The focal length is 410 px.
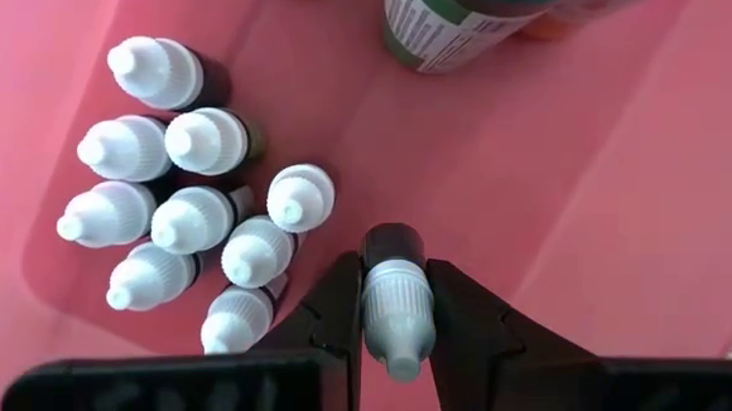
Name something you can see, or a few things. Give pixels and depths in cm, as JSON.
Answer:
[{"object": "food coloring bottles", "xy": [193, 217], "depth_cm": 11.2}, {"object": "small bottle", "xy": [394, 301], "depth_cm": 8.0}]

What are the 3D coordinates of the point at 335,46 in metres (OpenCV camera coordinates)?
(-0.011, -0.057, 0.145)

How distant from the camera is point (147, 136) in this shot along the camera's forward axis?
11.1 centimetres

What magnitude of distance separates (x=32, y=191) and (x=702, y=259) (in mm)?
255

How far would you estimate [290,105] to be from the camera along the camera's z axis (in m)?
0.146

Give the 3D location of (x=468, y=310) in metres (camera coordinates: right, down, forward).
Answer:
(0.018, 0.019, 0.073)

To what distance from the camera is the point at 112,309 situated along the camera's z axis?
14.7cm

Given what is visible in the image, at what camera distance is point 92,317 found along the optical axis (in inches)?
5.77

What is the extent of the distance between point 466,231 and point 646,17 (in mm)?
105

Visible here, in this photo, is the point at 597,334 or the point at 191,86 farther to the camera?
the point at 597,334

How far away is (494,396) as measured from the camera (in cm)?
6.0

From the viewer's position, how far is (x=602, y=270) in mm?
161

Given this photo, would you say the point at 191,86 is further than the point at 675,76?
No

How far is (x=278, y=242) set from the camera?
11.8 cm

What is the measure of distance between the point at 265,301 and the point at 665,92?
0.166 meters

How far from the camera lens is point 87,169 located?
0.142 m
